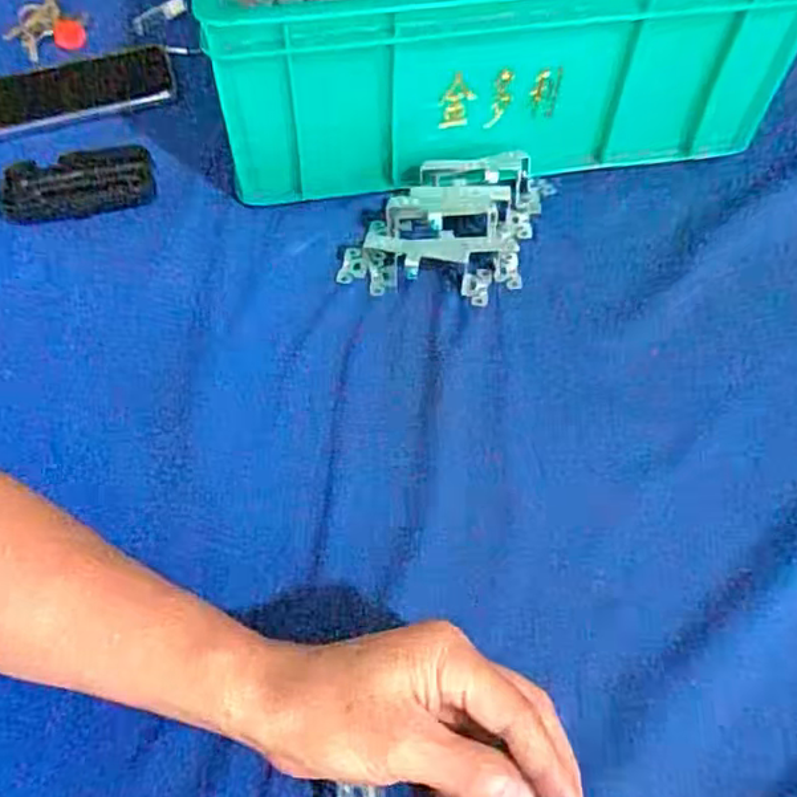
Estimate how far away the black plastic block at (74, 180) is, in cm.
57.2
